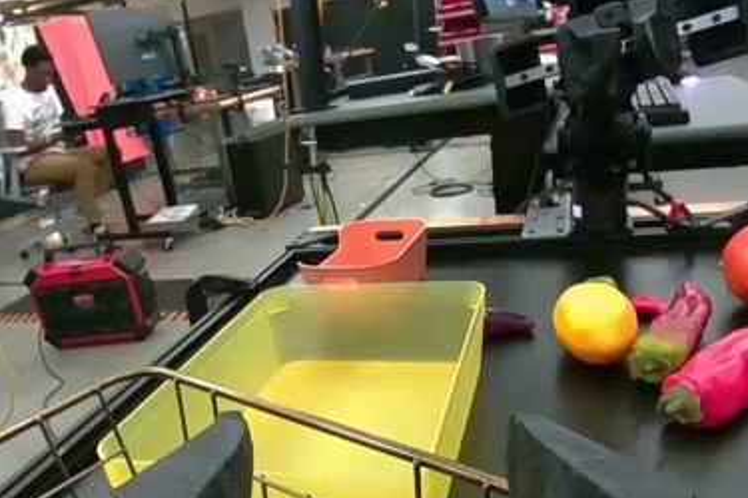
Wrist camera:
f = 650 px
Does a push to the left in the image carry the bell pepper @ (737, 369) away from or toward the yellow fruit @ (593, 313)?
Toward
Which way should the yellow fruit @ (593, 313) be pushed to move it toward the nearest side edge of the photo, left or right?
Right
